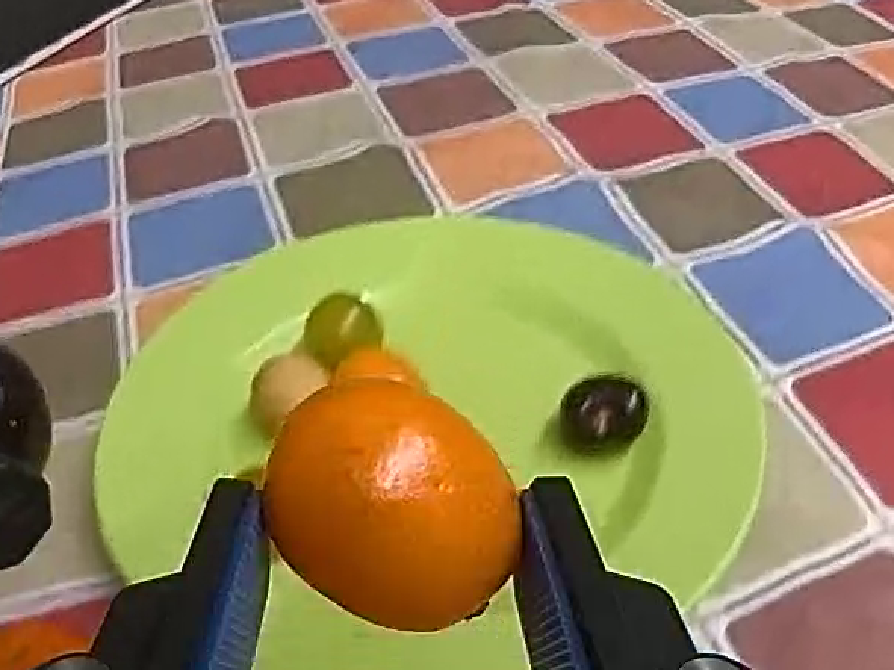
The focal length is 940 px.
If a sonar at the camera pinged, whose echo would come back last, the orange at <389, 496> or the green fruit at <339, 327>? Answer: the green fruit
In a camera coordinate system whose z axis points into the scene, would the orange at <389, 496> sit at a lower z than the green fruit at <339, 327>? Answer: yes
